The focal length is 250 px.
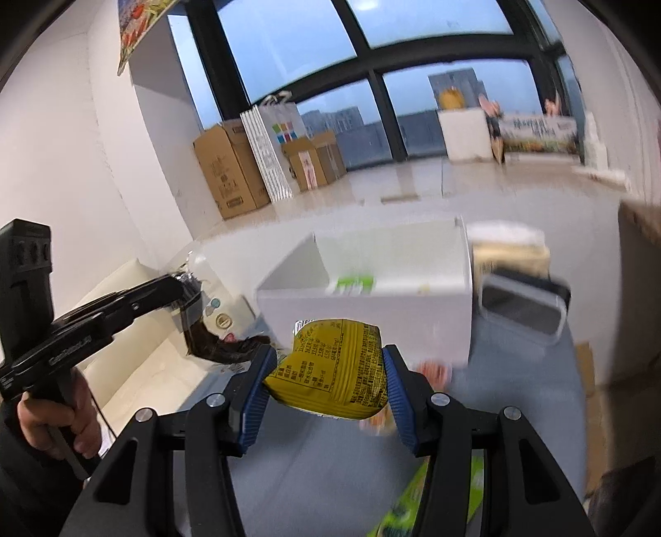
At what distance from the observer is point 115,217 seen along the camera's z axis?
3.242 ft

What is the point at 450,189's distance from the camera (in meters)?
0.465

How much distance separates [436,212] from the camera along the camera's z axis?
487 mm

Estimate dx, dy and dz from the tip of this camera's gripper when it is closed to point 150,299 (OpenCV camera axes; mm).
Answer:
(-124, -27, 18)

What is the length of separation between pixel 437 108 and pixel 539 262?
84.1 cm

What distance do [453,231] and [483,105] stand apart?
68.2cm

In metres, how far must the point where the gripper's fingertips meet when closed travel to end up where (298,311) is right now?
0.200

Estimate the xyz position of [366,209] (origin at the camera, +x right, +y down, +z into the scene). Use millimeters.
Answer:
(92, -174, 556)

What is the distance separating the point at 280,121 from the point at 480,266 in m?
0.924

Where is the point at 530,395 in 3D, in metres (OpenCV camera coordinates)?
(0.229, 0.122, 0.195)

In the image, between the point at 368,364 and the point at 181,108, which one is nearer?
the point at 368,364

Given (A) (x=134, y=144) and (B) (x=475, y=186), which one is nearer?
(B) (x=475, y=186)

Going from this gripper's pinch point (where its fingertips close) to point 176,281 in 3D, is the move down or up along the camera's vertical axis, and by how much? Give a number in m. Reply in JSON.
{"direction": "up", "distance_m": 0.039}

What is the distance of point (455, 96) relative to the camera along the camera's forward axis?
23.12 inches

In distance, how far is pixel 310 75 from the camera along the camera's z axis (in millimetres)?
828

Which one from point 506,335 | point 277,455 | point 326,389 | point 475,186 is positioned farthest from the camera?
point 475,186

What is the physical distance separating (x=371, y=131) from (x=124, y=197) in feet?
4.283

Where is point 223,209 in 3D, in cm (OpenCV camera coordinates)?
(-44.3, -33.2, 100.4)

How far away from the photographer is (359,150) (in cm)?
101.1

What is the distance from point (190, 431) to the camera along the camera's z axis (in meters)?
0.058

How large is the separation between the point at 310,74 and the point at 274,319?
1.076 metres

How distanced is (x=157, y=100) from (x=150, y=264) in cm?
89.7

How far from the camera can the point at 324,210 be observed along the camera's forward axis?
60.7 centimetres

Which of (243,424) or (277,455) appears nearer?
(243,424)

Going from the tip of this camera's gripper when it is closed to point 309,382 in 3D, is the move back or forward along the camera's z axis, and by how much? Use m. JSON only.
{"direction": "back", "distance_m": 0.033}

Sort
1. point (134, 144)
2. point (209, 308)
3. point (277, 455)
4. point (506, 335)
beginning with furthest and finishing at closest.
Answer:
1. point (134, 144)
2. point (506, 335)
3. point (277, 455)
4. point (209, 308)

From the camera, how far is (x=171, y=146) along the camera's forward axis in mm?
775
